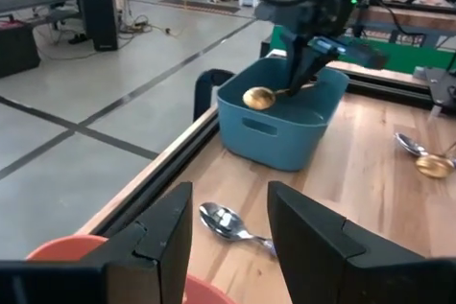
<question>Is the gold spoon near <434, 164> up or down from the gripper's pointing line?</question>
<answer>down</answer>
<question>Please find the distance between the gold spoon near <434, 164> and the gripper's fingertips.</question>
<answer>43.4 centimetres</answer>
